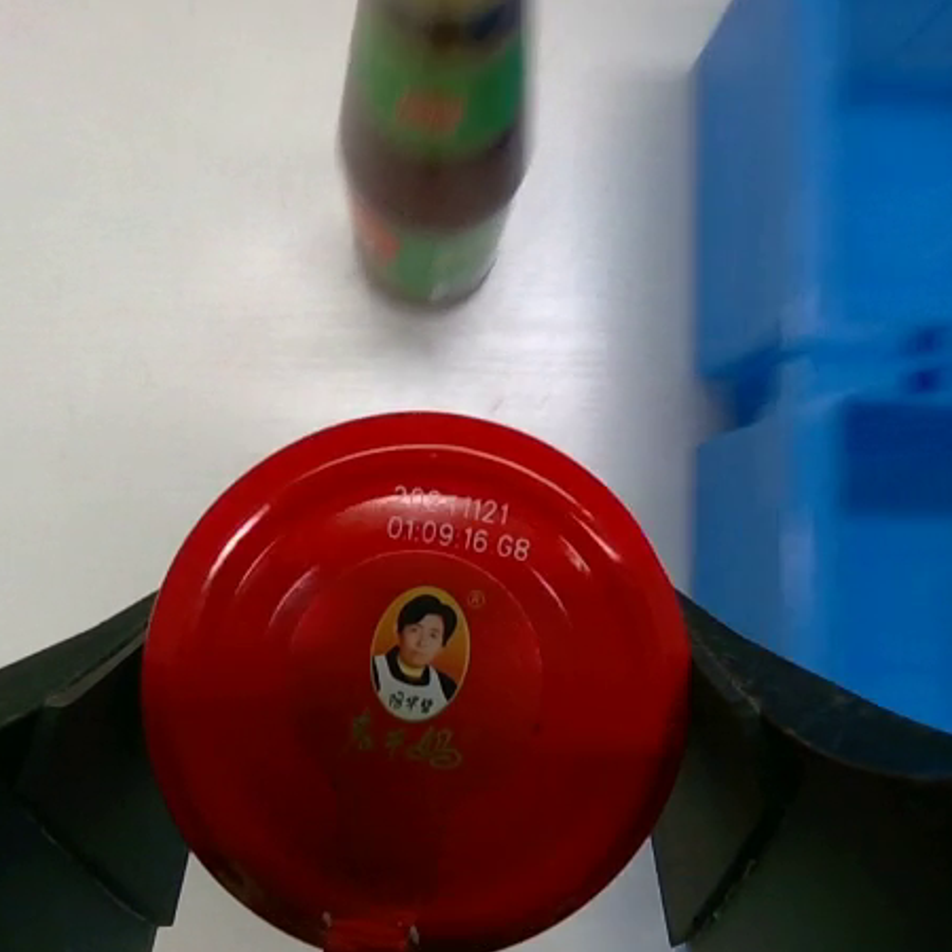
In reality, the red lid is 6.4 cm wide.
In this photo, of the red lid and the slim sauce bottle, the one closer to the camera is the red lid.
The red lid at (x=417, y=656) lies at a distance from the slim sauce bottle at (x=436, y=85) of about 12.2 cm.
